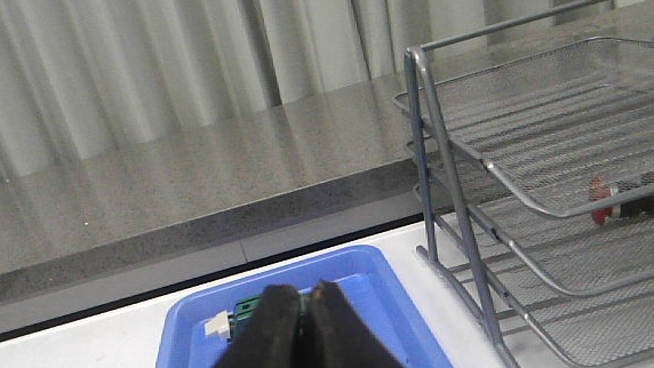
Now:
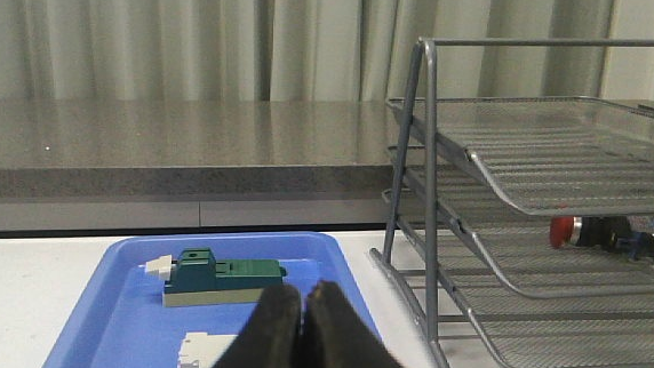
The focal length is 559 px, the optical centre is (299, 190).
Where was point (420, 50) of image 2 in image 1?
[411, 60]
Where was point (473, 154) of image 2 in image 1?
[490, 164]
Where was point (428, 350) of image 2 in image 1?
[495, 353]
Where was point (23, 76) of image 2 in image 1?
[46, 145]
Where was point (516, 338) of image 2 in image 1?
[581, 320]
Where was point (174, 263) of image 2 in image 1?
[230, 318]
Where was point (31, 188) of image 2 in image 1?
[82, 269]
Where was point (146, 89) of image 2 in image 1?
[163, 126]
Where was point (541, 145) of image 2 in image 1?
[562, 112]
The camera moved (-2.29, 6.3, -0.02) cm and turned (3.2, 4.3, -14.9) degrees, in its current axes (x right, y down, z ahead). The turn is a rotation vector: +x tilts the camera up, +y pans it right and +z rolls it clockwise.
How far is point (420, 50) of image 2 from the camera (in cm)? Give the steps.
Match in image 1: (411, 60)
Lens distortion: small
Corrected for the turn = (411, 60) rotated by (-3.2, -4.3, 14.9) degrees = (392, 121)
Disparity in y = 121 − 50 = 71 px
Pixels from centre = 121 − 190 = -69 px
Depth = (focal length × move down − pixels from centre × move ahead) / disparity = (559 × 6.3 − (-69) × (-0.02)) / 71 = (3521.7 − 1.38) / 71 = 3520.32 / 71 = 49.6 cm
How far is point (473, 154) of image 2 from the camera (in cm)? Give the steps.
Match in image 1: (490, 164)
Lens distortion: small
Corrected for the turn = (490, 164) rotated by (-3.2, -4.3, 14.9) degrees = (441, 239)
Disparity in y = 239 − 154 = 85 px
Pixels from centre = 239 − 190 = 49 px
Depth = (focal length × move down − pixels from centre × move ahead) / disparity = (559 × 6.3 − 49 × (-0.02)) / 85 = (3521.7 − (-0.98)) / 85 = 3522.68 / 85 = 41.4 cm
